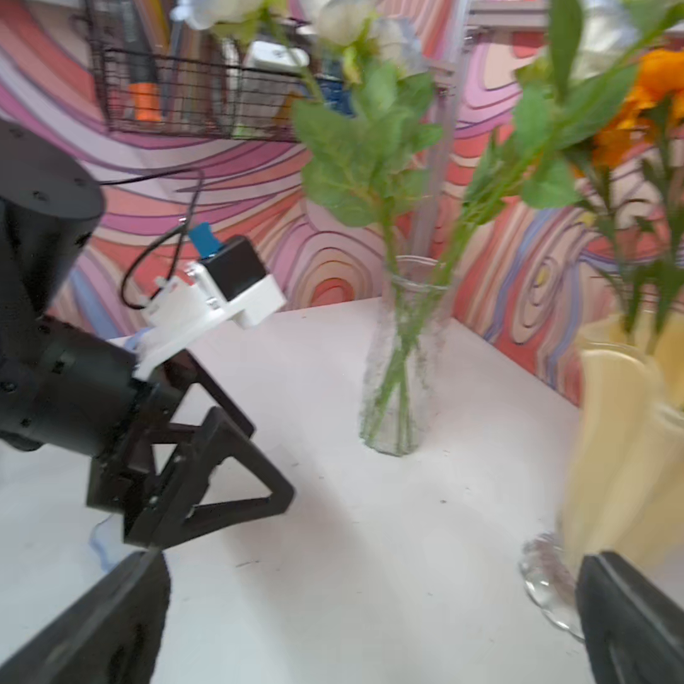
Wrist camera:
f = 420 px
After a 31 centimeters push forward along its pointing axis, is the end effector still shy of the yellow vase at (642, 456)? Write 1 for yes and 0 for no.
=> 0
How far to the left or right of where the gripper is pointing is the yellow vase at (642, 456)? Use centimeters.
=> right: 15.7 centimeters
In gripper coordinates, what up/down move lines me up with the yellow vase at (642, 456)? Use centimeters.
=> down: 8.8 centimeters
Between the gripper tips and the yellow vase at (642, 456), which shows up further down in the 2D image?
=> the gripper tips
